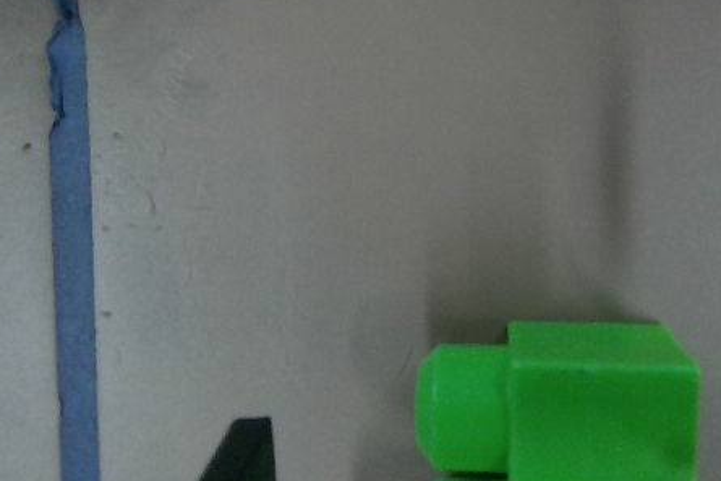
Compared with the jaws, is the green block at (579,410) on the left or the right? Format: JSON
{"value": "right"}
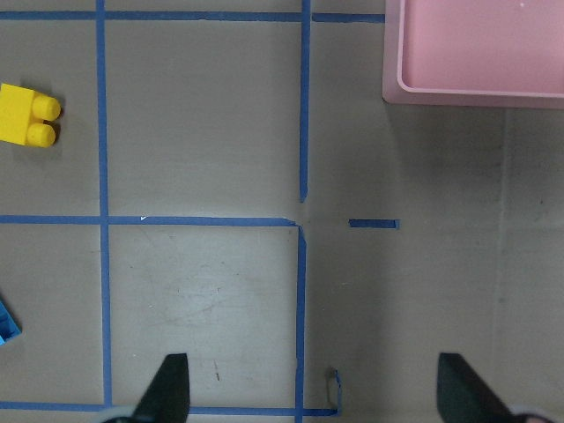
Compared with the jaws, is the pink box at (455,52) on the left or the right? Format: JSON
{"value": "right"}
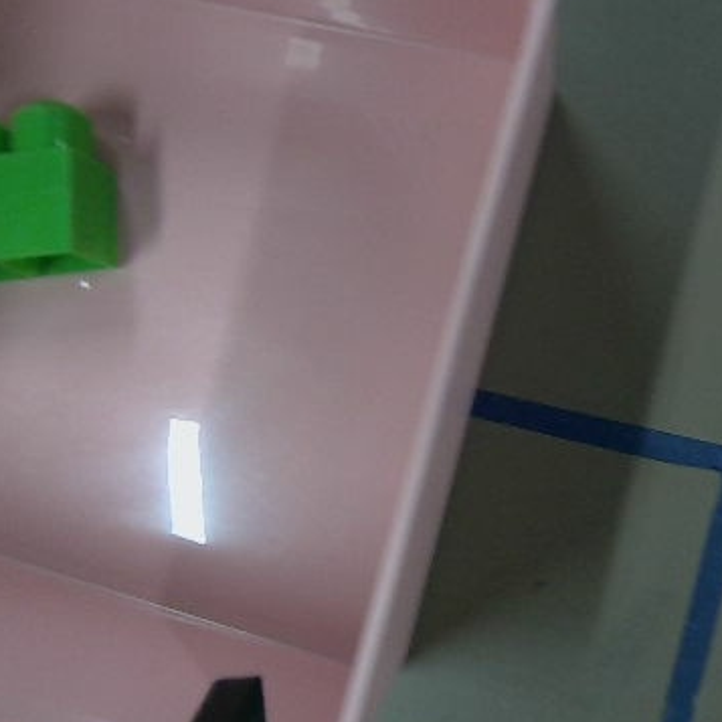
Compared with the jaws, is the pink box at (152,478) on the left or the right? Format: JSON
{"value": "left"}
